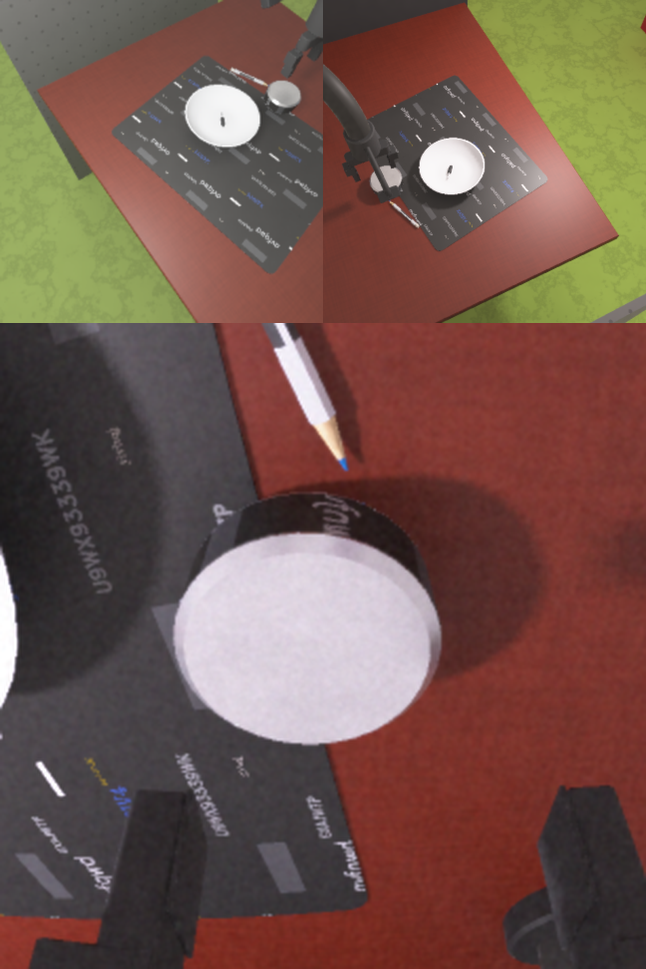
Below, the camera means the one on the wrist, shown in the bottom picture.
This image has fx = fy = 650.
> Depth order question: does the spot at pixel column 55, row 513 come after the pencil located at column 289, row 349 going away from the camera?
yes
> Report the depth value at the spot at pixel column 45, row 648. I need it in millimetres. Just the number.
246
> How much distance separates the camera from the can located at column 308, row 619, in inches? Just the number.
7.5
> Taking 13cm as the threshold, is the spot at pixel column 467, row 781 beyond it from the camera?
yes
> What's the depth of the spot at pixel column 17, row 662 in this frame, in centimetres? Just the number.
25.0
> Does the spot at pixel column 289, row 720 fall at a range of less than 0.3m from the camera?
yes
